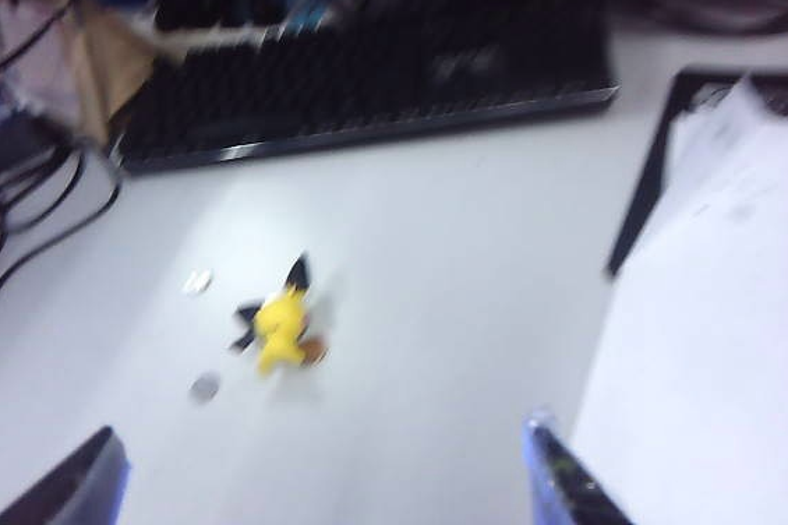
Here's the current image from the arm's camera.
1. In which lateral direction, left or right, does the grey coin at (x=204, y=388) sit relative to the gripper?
Left.
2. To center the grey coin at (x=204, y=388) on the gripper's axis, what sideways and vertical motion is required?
0.114 m to the left, 0.248 m down.
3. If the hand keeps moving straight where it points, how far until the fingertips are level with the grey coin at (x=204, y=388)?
0.221 m.
